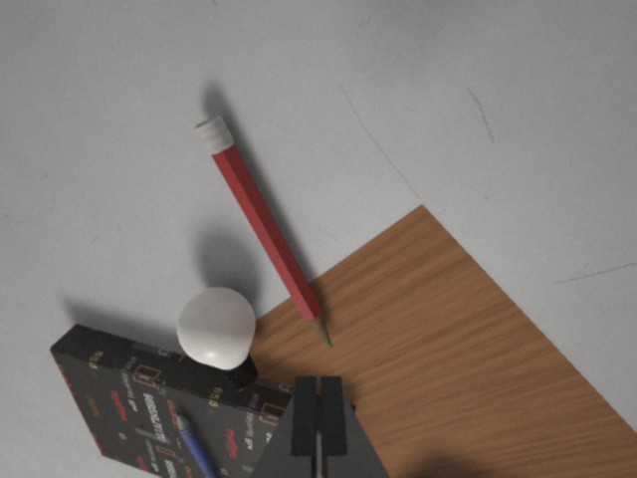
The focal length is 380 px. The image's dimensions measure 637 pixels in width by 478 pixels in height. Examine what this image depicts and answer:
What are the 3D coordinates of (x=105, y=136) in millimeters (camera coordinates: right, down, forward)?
(-94, -45, 168)

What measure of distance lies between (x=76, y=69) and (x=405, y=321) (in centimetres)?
17.6

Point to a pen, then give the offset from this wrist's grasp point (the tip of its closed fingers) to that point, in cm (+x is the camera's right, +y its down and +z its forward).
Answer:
(196, 446), offset (-7.7, 9.1, 13.8)

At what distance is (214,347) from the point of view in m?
0.17

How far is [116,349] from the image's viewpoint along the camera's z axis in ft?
0.80

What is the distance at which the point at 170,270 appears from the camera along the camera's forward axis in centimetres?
20.3

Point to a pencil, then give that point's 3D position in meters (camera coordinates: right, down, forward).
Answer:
(261,220), at (-0.023, -0.008, 0.156)

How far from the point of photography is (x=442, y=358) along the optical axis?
0.600 feet

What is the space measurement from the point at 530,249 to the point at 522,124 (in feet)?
0.15

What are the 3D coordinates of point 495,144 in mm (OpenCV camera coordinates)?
(58, -31, 126)

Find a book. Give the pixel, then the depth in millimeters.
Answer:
(148, 396), 237 millimeters

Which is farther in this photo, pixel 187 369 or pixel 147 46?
pixel 187 369

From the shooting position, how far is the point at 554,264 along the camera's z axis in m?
0.14

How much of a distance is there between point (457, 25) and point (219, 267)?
14.3 centimetres

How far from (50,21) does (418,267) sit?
0.17m

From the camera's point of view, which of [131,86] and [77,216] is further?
[77,216]

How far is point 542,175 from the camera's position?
0.416ft

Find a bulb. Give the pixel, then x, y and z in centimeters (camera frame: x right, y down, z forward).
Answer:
[220, 334], at (-4.3, 4.2, 16.9)

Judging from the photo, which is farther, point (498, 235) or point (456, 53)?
point (498, 235)

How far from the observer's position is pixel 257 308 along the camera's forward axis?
200mm

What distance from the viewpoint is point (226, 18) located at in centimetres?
12.8
